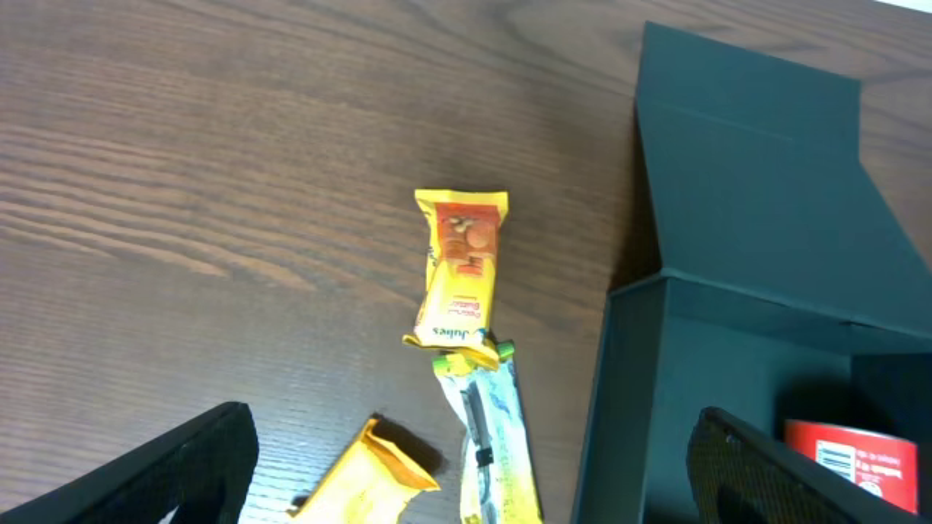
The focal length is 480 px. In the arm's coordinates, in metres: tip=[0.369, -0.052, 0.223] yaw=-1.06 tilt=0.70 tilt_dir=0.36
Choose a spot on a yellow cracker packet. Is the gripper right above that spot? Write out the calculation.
Yellow cracker packet: at (463, 216)
Spot straight below the gripper: (422, 391)
Offset right in the image ≈ 0.022 m
Offset up in the image ≈ 0.115 m
Image right, in the arm's axes = (cos(yaw), sin(yaw)) = (cos(-1.06), sin(-1.06)) = (0.489, -0.872)
Image up, in the arm's axes = (-sin(yaw), cos(yaw)) = (0.872, 0.489)
Move = offset right · image right + offset up · image up = 0.022 · (0.489, -0.872) + 0.115 · (0.872, 0.489) = (0.111, 0.037) m
New position = tip + move = (0.369, -0.052) + (0.111, 0.037) = (0.480, -0.015) m
Length of the move = √(0.111² + 0.037²) = 0.117 m
Lined up (within 0.02 m)? 0.117 ≥ 0.02, so no
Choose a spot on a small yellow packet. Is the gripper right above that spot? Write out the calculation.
Small yellow packet: at (373, 481)
Spot straight below the gripper: (422, 391)
Offset right in the image ≈ -0.029 m
Offset up in the image ≈ -0.051 m
Image right, in the arm's axes = (cos(yaw), sin(yaw)) = (cos(-1.06), sin(-1.06)) = (0.489, -0.872)
Image up, in the arm's axes = (-sin(yaw), cos(yaw)) = (0.872, 0.489)
Move = offset right · image right + offset up · image up = -0.029 · (0.489, -0.872) + (-0.051) · (0.872, 0.489) = (-0.059, 0.000) m
New position = tip + move = (0.369, -0.052) + (-0.059, 0.000) = (0.310, -0.052) m
Length of the move = √((-0.059)² + 0.000²) = 0.059 m
Lined up (within 0.02 m)? 0.059 ≥ 0.02, so no
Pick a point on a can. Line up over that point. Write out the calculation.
Can: at (871, 457)
Spot straight below the gripper: (422, 391)
Offset right in the image ≈ 0.258 m
Offset up in the image ≈ -0.035 m
Image right, in the arm's axes = (cos(yaw), sin(yaw)) = (cos(-1.06), sin(-1.06)) = (0.489, -0.872)
Image up, in the arm's axes = (-sin(yaw), cos(yaw)) = (0.872, 0.489)
Move = offset right · image right + offset up · image up = 0.258 · (0.489, -0.872) + (-0.035) · (0.872, 0.489) = (0.096, -0.242) m
New position = tip + move = (0.369, -0.052) + (0.096, -0.242) = (0.465, -0.294) m
Length of the move = √(0.096² + (-0.242)²) = 0.260 m
Lined up already (within 0.02 m)? 0.260 ≥ 0.02, so no
